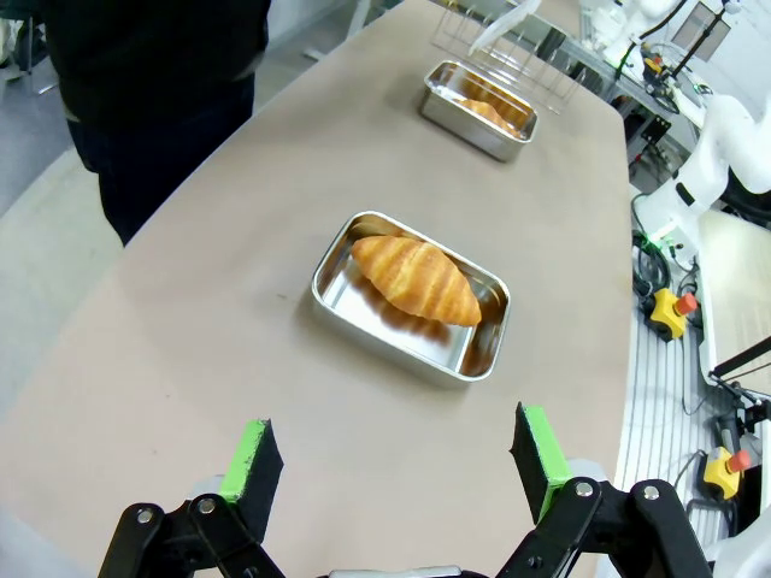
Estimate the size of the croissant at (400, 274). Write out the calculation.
Real size ≈ 11.9 cm
Opposite edges: (357, 263), (471, 292)
Size in pixels = √((471 − 357)² + (292 − 263)²) = 118 px
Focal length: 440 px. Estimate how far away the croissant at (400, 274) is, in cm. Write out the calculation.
Distance = focal length × real size / size in pixels = 440 × 11.9 / 118 = 44.4 cm
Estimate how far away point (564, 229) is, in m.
0.61
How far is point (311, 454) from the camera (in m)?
0.36
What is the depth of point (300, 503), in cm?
33.4
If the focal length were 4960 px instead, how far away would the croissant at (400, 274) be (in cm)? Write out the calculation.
Distance = focal length × real size / size in pixels = 4960 × 11.9 / 118 = 500.2 cm
